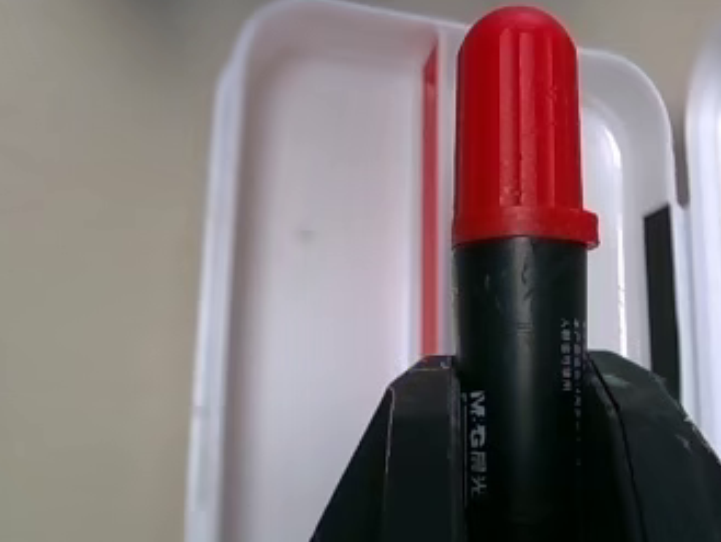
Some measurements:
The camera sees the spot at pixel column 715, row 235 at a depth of 15.5 centimeters.
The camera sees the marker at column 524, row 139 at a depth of 11.4 centimeters.
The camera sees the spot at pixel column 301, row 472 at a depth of 15.2 centimeters.
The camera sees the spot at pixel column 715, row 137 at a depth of 15.7 centimeters.
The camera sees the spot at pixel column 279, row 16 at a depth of 17.9 centimeters.
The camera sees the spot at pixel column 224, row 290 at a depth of 16.0 centimeters.
